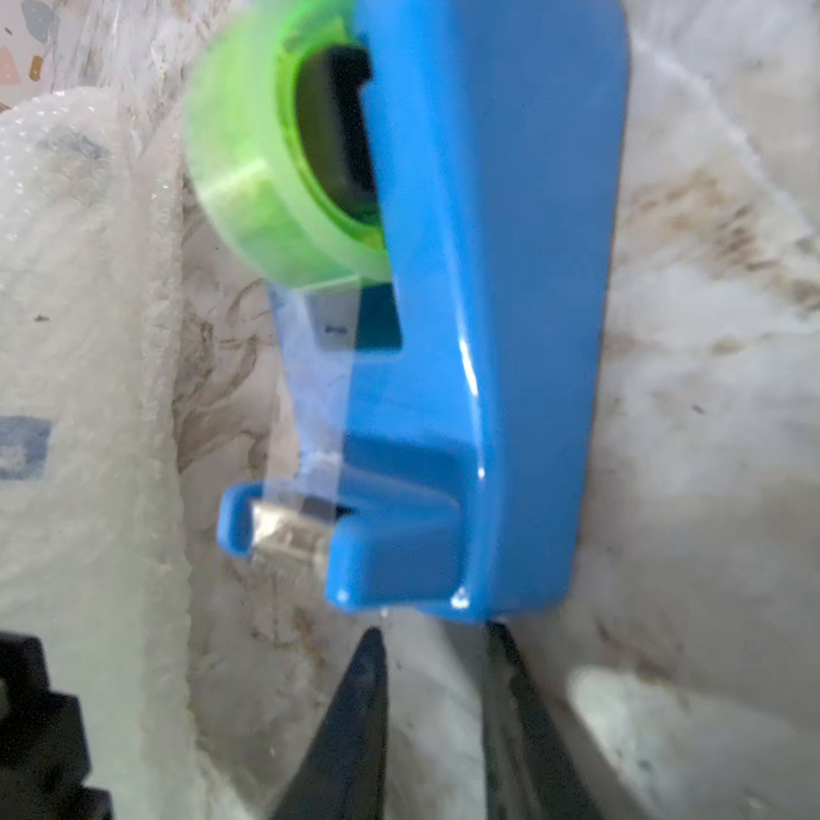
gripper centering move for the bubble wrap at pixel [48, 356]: Left: 138 millimetres, up: 11 millimetres
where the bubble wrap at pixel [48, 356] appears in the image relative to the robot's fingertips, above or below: Above
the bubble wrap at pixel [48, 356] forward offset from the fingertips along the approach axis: 96 millimetres
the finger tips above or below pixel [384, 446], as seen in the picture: Below
